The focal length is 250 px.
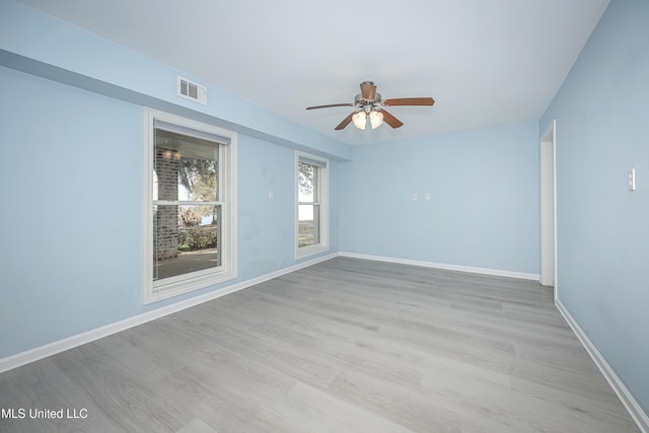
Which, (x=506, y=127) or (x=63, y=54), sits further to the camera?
(x=506, y=127)

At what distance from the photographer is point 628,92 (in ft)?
4.98

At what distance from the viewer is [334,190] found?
19.5 ft

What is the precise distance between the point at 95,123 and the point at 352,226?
4.64 m

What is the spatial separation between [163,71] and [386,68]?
2.17 metres

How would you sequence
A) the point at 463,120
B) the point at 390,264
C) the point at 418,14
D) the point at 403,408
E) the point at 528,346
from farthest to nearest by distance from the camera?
the point at 390,264, the point at 463,120, the point at 528,346, the point at 418,14, the point at 403,408

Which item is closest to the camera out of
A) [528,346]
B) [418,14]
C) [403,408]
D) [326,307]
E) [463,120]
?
[403,408]

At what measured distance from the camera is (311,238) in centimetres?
560

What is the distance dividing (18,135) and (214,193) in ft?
5.94

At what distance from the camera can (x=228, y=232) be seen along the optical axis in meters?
3.58

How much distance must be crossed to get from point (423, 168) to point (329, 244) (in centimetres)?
254

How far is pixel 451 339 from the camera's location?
2.28 metres

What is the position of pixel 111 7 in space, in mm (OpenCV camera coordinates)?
(-1481, -1449, 1769)

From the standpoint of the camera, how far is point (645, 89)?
4.47 feet

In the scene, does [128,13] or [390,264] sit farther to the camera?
[390,264]

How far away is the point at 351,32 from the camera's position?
2.02 m

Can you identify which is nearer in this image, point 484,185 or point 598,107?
point 598,107

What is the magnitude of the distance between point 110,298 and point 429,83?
3.91 meters

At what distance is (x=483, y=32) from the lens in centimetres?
200

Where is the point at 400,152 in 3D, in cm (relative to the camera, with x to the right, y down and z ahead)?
(155, -131, 524)

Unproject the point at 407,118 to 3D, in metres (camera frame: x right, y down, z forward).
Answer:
(1.26, -1.50, 3.88)

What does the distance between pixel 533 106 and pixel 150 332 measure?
528 centimetres

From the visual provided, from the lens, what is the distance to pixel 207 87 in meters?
2.84
